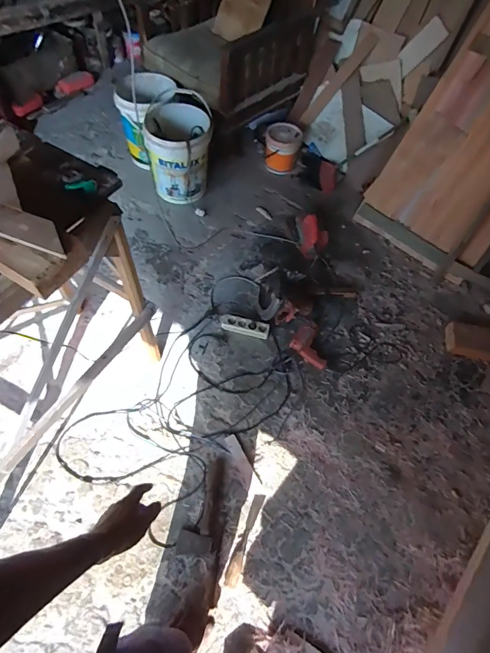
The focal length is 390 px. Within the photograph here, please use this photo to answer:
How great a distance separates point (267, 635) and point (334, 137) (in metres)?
2.300

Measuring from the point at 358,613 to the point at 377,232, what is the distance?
158.3 cm

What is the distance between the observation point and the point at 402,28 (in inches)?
81.39

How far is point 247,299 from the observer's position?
170.6 centimetres

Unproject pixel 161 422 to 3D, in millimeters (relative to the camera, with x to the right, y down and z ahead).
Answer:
(-305, 351, 1414)

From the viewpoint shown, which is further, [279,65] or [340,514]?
[279,65]

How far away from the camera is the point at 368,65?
7.072ft

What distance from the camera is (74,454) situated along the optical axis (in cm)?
133.6

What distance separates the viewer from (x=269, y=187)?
6.974 ft

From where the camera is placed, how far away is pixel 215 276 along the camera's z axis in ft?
5.827

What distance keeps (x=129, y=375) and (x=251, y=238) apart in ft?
2.967

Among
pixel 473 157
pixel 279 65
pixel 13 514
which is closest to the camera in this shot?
pixel 13 514

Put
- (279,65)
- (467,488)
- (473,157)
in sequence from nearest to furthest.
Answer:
(467,488) → (473,157) → (279,65)

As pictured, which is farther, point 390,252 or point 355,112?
point 355,112

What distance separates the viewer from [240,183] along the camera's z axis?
2121 millimetres

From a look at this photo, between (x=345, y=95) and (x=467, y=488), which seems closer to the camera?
(x=467, y=488)

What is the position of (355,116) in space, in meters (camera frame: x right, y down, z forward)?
(0.621, -1.182, 2.180)

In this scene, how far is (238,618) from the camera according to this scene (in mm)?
1135

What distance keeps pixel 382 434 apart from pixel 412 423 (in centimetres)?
13.3

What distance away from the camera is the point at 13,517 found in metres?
1.205

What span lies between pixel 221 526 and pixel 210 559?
10.0 centimetres

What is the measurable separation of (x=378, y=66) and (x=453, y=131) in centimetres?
75.8

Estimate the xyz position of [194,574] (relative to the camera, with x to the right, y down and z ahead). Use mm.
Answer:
(-154, 749, 1171)
